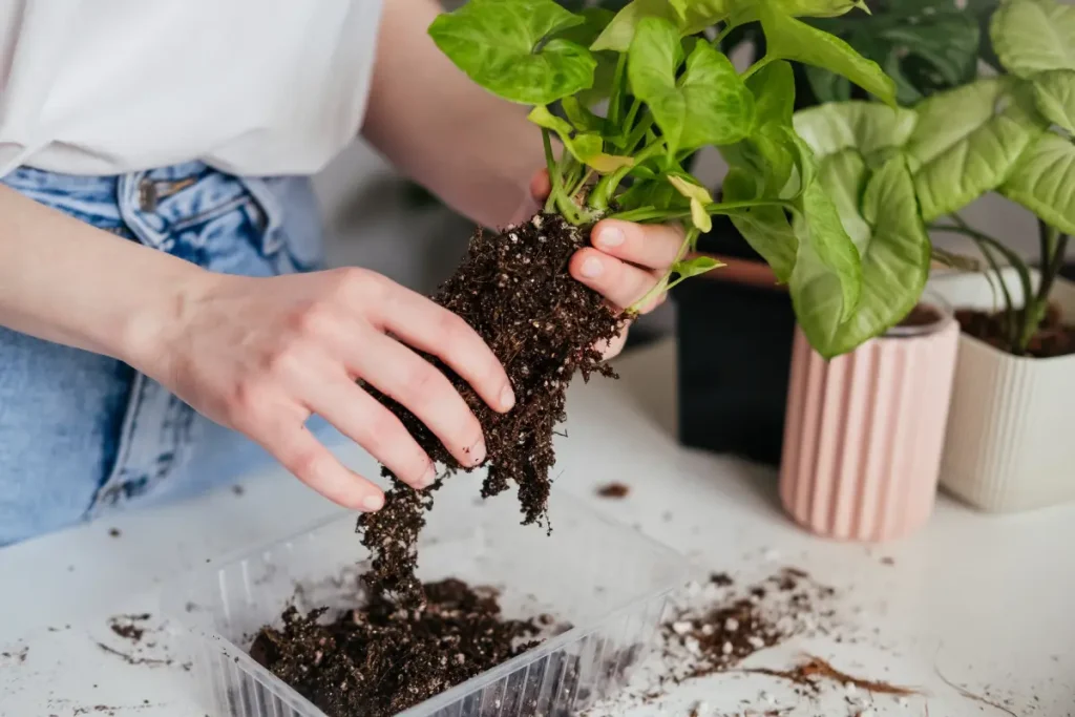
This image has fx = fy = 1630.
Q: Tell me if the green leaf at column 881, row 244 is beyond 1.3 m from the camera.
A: No
